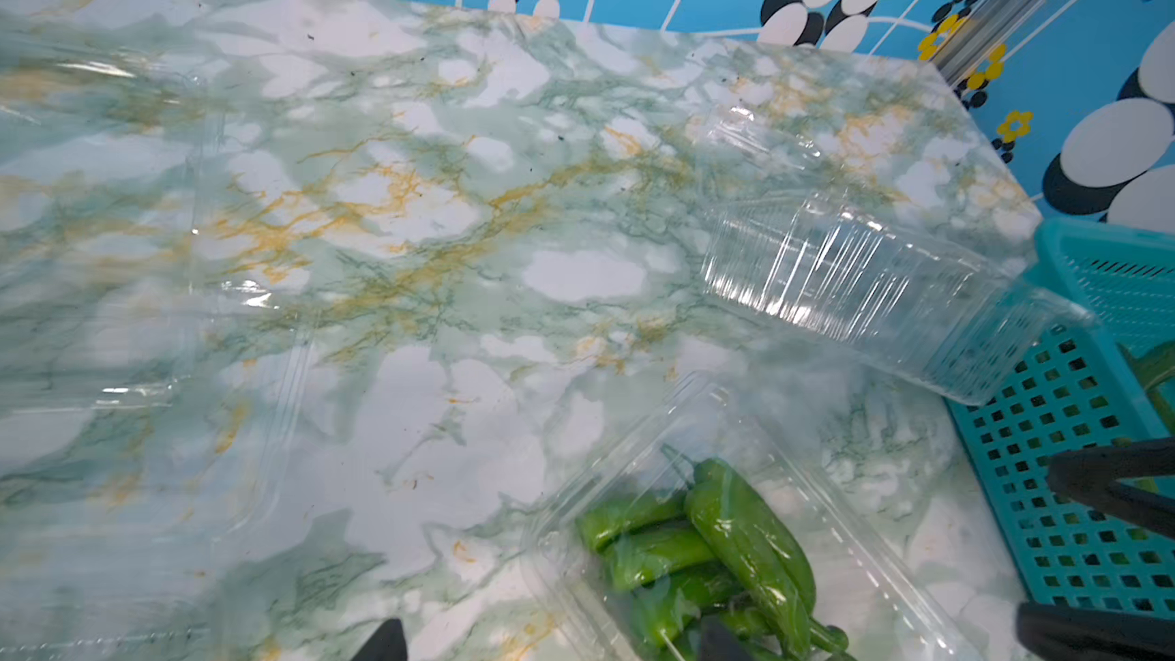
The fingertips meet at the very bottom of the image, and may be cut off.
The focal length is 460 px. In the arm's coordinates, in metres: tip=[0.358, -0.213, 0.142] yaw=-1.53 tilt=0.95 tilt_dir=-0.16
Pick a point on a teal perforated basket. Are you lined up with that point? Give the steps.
Teal perforated basket: at (1071, 426)
Spot straight below the gripper: (465, 630)
Error right in the picture ≈ 0.330 m
Error up in the picture ≈ 0.097 m
Picture right, in the arm's axes = (cos(yaw), sin(yaw)) = (cos(-1.53), sin(-1.53)) = (0.041, -0.999)
Picture up, in the arm's axes = (-sin(yaw), cos(yaw)) = (0.999, 0.041)
Move = error right × picture right + error up × picture up = 0.330 × (0.041, -0.999) + 0.097 × (0.999, 0.041) = (0.110, -0.326) m
Target = tip + move = (0.358, -0.213) + (0.110, -0.326) = (0.468, -0.539) m
Distance to move = √(0.110² + (-0.326)²) = 0.344 m
Lined up (within 0.02 m)? 0.344 ≥ 0.02, so no
